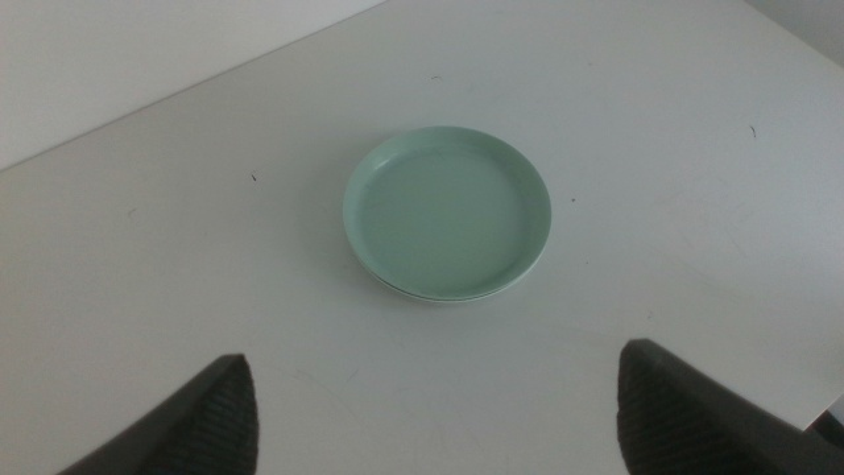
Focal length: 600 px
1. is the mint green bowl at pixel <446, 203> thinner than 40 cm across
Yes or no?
Yes
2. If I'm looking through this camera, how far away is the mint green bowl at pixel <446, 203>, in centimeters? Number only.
56.0
